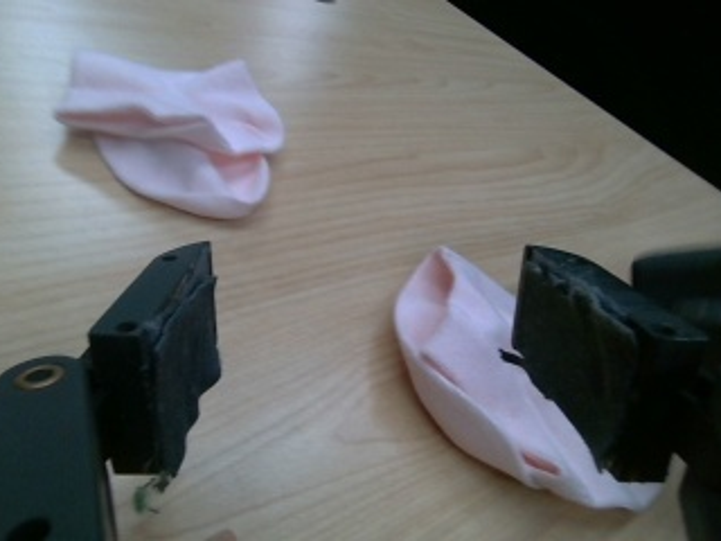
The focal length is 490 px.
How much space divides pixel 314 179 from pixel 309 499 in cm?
15.1

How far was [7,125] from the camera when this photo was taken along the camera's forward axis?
18.2 centimetres

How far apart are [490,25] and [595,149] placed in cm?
32.2

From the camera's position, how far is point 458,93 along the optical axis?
40.5 cm

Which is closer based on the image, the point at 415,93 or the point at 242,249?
the point at 242,249

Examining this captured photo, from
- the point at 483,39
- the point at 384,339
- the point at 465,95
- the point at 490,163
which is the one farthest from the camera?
the point at 483,39

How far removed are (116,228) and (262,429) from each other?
0.294 ft

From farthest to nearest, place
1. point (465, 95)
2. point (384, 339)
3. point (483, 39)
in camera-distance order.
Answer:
point (483, 39) > point (465, 95) > point (384, 339)

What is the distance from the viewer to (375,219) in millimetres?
233

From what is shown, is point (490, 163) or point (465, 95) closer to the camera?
point (490, 163)

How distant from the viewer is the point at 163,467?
0.07 meters

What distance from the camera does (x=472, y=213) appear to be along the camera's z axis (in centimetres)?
27.3

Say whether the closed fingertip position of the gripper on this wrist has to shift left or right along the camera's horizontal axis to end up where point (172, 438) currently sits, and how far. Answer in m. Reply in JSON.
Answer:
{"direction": "left", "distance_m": 0.029}

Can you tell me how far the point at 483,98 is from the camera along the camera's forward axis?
421mm

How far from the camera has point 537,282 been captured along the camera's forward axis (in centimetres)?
10.2

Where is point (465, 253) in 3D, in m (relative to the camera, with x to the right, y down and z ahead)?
(0.050, -0.008, 0.242)

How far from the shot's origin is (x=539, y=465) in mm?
154

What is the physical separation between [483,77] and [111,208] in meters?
0.39

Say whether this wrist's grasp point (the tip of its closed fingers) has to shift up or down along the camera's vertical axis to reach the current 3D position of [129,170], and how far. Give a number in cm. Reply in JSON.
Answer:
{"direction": "up", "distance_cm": 4.7}

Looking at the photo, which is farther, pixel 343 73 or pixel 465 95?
pixel 465 95

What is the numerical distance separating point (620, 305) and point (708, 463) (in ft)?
0.08

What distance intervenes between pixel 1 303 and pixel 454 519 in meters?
0.14

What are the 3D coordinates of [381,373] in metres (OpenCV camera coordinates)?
(0.007, 0.035, 0.171)

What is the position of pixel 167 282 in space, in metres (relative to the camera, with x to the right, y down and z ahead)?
(-0.032, 0.002, 0.079)

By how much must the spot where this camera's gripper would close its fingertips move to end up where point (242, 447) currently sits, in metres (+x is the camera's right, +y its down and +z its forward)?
(-0.032, 0.041, 0.018)

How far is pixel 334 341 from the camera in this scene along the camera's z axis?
0.17 meters

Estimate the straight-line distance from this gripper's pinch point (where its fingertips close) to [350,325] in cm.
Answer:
6.8
